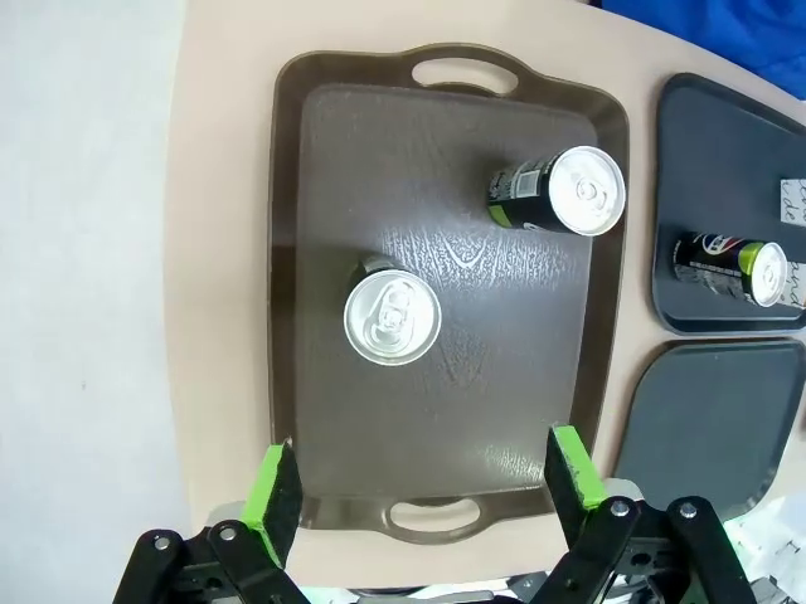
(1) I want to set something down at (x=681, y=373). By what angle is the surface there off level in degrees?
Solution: 1
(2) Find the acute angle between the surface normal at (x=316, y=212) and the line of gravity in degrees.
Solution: 1
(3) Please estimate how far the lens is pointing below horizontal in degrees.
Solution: 77
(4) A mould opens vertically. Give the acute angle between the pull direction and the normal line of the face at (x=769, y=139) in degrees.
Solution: 5
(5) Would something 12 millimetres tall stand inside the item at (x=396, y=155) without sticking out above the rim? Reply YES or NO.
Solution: YES
